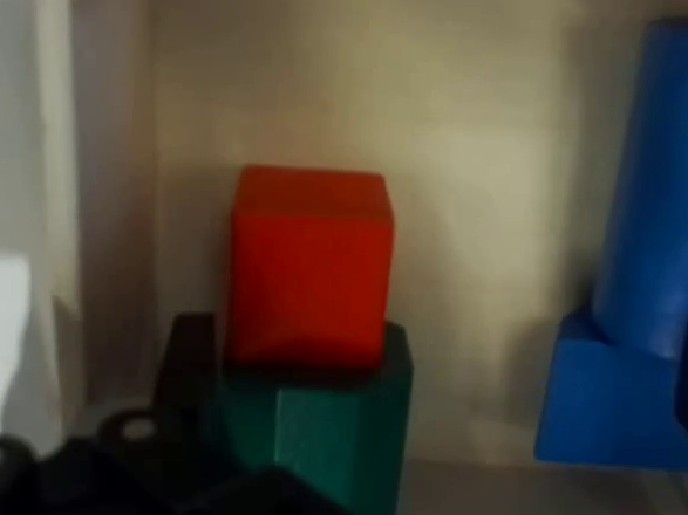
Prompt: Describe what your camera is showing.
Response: A red cube rests against a green block near your dark gripper at the lower left, with a blue cylinder and a blue block on the right, against a pale surface.

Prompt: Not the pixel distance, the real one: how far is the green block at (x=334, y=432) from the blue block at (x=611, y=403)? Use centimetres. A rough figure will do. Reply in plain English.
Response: 6 cm

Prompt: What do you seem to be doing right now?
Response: You seem to be handling or stacking colored blocks.

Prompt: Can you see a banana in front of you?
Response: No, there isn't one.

